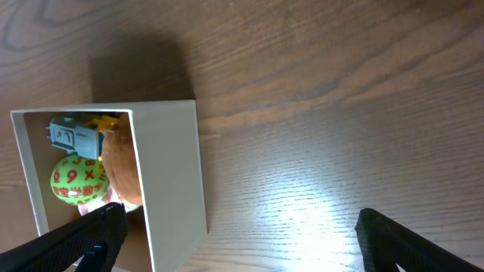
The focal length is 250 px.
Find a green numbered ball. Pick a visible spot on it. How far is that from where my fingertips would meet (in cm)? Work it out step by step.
Where the fingertips would meet: at (239, 225), depth ≈ 9.5 cm
Green numbered ball: at (79, 181), depth ≈ 29.0 cm
Forward = object depth - fingertip depth = 29.0 - 9.5 = 19.5 cm
Right of the fingertips ≈ -19.0 cm
Down from the fingertips ≈ 2.1 cm
Distance = √(forward² + right² + down²) = √(19.5² + (-19.0)² + 2.1²) = 27.3 cm
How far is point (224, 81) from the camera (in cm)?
28.1
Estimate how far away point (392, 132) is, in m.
0.228
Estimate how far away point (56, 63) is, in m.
0.381
